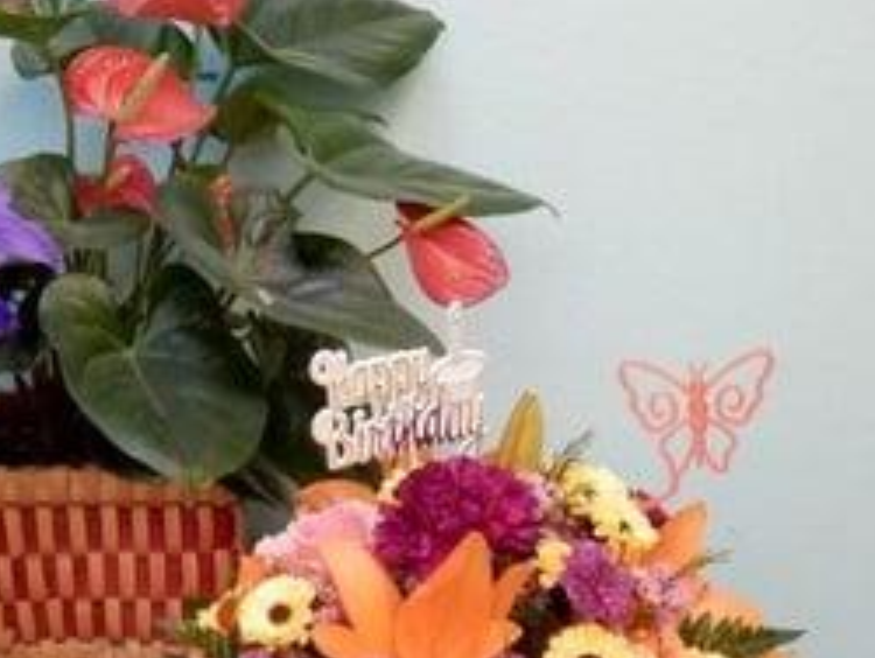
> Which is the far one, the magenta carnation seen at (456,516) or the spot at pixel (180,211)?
spot at pixel (180,211)
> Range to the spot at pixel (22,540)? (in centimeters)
195.5
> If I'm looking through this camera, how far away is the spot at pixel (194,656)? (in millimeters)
1621
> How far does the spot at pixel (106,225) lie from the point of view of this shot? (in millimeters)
1930
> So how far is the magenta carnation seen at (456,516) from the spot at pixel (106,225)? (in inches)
18.0
